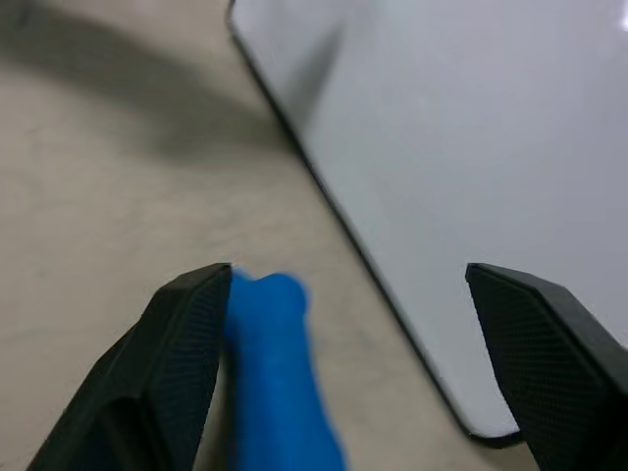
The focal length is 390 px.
Input: Can you tell how far the surface at <247, 194> is from the camera?
Output: 19.1cm.
Input: Is the camera closer to the surface at <522, 369> than to the surface at <374, 298>?
Output: Yes.
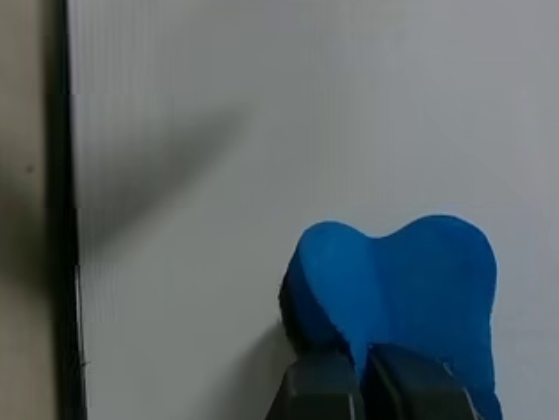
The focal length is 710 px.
Input: Can you tell how far the surface at <8, 201> is from the camera?
Output: 13.6cm.
Input: Is the camera closer to the surface at <364, 355> than to the surface at <469, 11>?
Output: Yes.
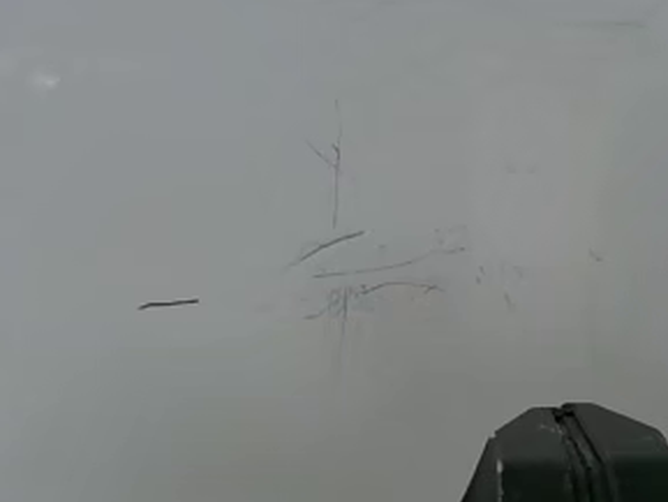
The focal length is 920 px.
Input: Can you tell how far the surface at <465, 190> is from the camera?
Output: 14.6cm.
Input: Is the camera closer to the surface at <544, 491> than to the surface at <548, 121>?
Output: Yes.
